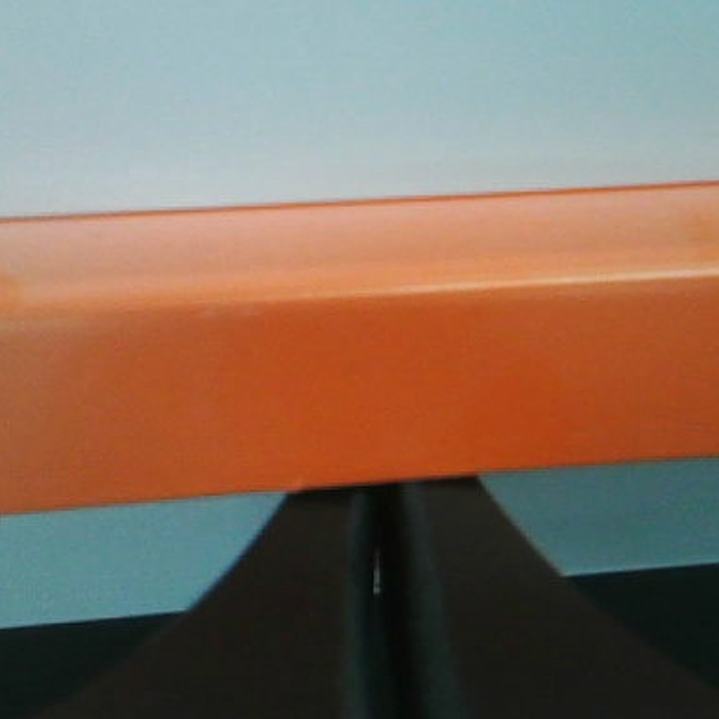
The orange strip at 17,365 is located 2 in from the end effector's fingertips.
